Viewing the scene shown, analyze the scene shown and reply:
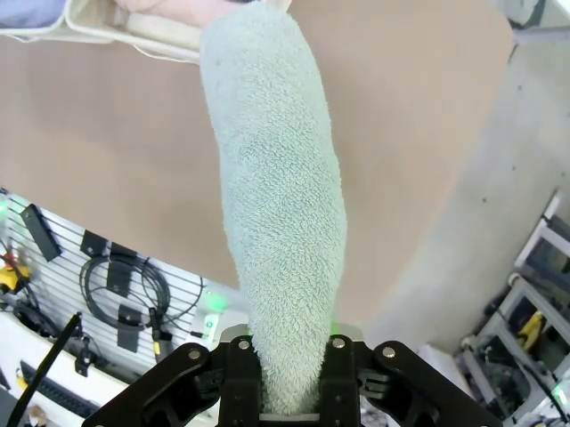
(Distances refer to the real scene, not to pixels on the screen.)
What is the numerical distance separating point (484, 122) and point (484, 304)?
1.70 metres

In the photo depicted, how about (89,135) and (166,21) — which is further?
(89,135)

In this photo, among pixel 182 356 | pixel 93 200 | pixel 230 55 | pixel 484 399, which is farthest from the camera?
pixel 484 399

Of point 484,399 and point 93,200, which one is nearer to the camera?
point 93,200

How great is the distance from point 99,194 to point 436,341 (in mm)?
1969

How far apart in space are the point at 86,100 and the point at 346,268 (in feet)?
1.60

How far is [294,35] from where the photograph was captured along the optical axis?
159 mm

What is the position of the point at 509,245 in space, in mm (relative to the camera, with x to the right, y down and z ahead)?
(1270, 140, 1526)

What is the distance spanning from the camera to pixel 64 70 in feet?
1.26

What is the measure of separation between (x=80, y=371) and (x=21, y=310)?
24.9 cm

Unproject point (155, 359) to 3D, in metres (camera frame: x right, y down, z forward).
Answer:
(-0.362, 0.388, 0.793)

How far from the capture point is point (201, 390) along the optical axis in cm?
9.8

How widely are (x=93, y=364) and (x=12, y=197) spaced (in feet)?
1.71

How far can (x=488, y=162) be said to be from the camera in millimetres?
1356

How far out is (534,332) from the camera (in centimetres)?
150.8

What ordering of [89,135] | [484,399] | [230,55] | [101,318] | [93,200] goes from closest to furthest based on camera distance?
[230,55]
[89,135]
[93,200]
[101,318]
[484,399]

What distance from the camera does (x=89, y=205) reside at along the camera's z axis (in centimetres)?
46.9

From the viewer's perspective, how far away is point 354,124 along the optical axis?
16.61 inches

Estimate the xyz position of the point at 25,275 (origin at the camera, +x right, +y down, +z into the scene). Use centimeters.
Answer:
(-71.8, 15.1, 67.7)

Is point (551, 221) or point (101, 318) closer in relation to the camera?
point (101, 318)

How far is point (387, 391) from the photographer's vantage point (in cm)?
9.2

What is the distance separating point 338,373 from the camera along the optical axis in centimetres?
8.8

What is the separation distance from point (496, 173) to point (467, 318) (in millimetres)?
911
